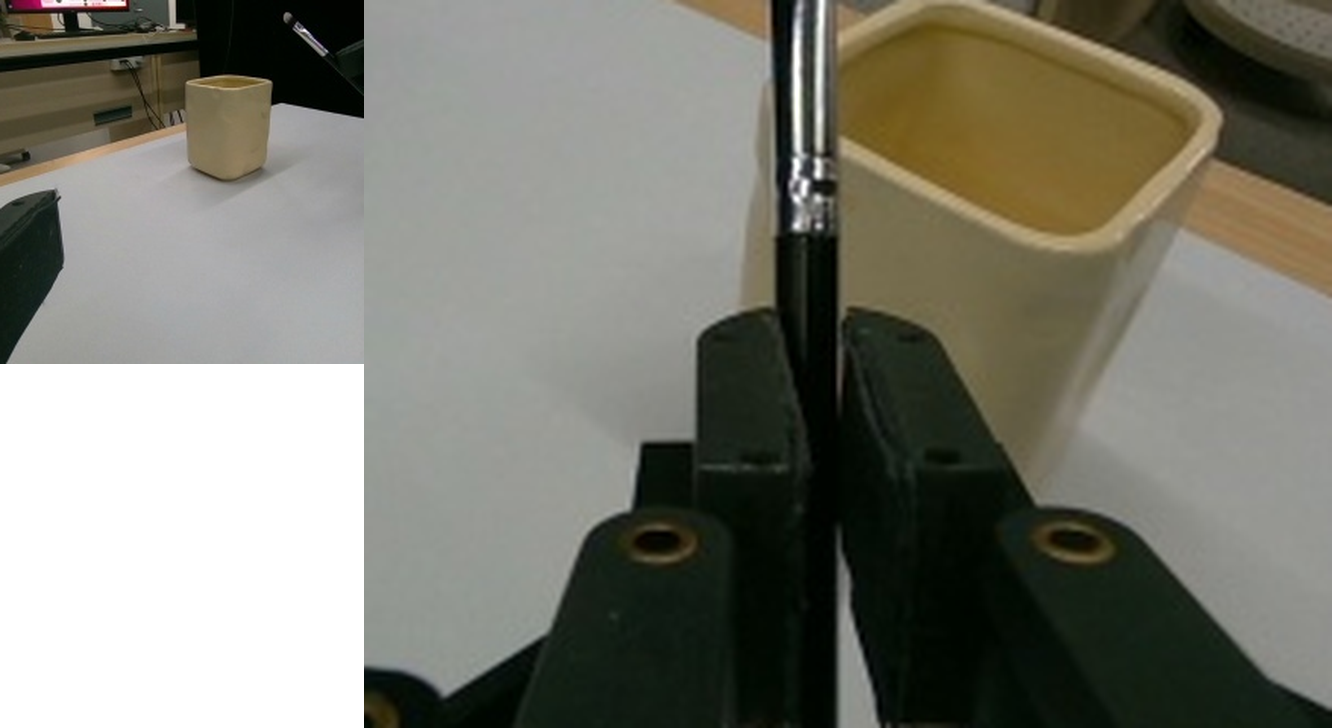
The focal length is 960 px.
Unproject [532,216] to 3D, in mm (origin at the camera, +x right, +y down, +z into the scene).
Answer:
(-113, -52, 328)

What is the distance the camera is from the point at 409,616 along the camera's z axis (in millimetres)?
218

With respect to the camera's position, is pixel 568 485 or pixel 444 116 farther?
pixel 444 116

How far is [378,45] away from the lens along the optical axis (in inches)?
15.53

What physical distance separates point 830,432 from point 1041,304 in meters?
0.101

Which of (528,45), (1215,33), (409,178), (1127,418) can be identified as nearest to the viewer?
(1127,418)

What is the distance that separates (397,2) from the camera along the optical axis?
1.386 feet

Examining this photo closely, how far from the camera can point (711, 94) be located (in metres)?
0.401

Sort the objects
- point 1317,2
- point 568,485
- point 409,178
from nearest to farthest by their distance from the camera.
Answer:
1. point 568,485
2. point 409,178
3. point 1317,2

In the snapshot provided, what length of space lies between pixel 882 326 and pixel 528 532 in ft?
0.569

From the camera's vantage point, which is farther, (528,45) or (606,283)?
(528,45)

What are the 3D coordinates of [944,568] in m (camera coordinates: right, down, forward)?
(0.007, 0.016, 0.076)

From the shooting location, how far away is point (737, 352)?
0.292 feet

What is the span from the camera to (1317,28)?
1.734 metres

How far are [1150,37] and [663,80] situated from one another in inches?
67.72

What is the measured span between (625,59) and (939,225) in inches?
11.02

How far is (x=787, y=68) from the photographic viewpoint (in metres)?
0.090

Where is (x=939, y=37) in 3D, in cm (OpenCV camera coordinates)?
(2.3, -8.3, 24.3)

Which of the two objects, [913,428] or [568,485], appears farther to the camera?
[568,485]

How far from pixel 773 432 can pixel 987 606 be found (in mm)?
21

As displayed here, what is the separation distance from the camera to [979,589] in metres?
0.077

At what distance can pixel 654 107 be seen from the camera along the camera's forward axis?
38.8 centimetres

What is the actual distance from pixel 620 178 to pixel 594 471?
0.139 m
